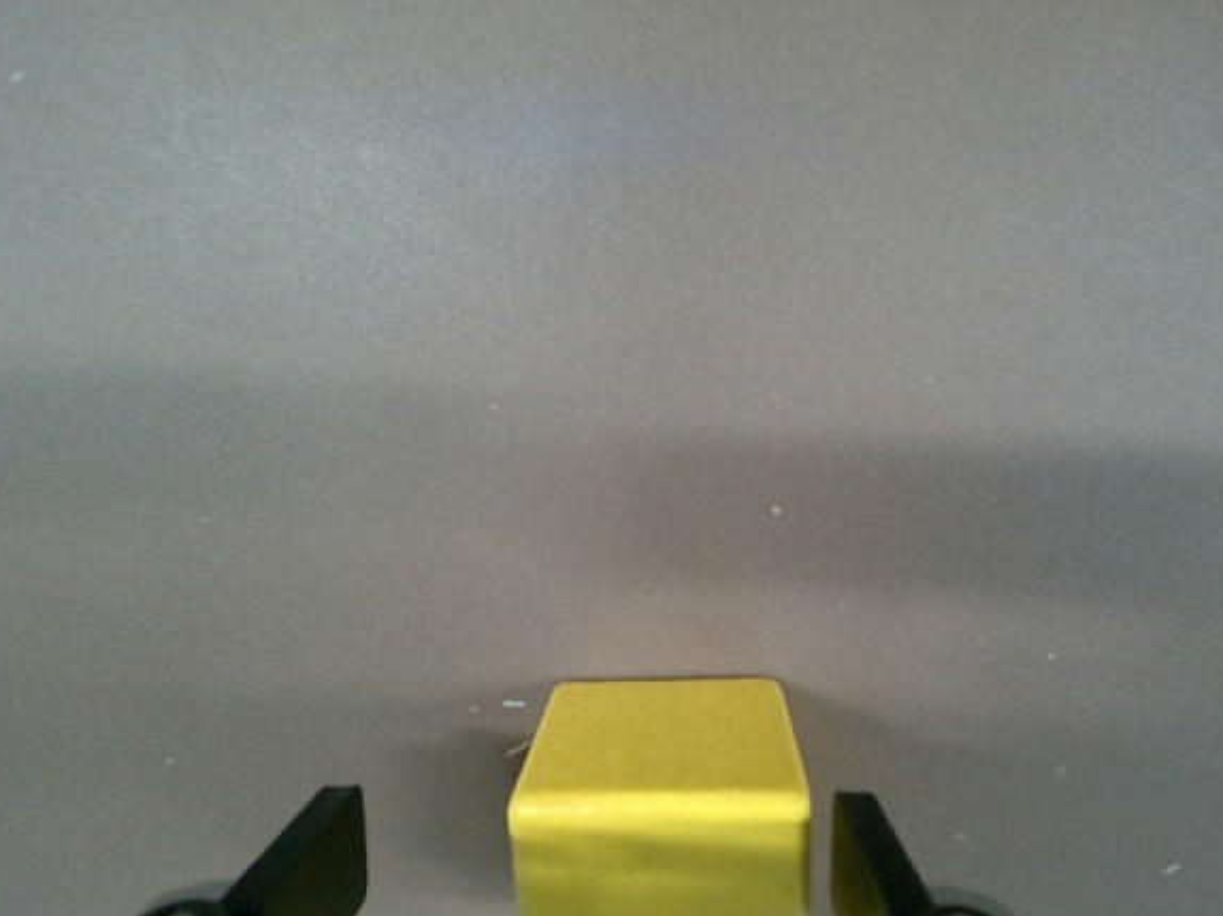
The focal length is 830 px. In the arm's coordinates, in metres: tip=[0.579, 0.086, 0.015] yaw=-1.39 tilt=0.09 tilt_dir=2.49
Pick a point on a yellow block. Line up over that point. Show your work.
Yellow block: at (657, 853)
Spot straight below the gripper: (607, 814)
Gap right in the image ≈ 0.012 m
Gap up in the image ≈ 0.009 m (measured in the arm's xy plane; from this camera angle, the point appears below the landing spot)
Image right, in the arm's axes = (cos(yaw), sin(yaw)) = (cos(-1.39), sin(-1.39)) = (0.180, -0.984)
Image up, in the arm's axes = (-sin(yaw), cos(yaw)) = (0.984, 0.180)
Move = gap right · image right + gap up · image up = 0.012 · (0.180, -0.984) + 0.009 · (0.984, 0.180) = (0.011, -0.010) m
Target = tip + move = (0.579, 0.086) + (0.011, -0.010) = (0.590, 0.076) m
Length of the move = √(0.011² + (-0.010)²) = 0.015 m
Lined up before moving (within 0.02 m)? 0.015 < 0.02, so yes
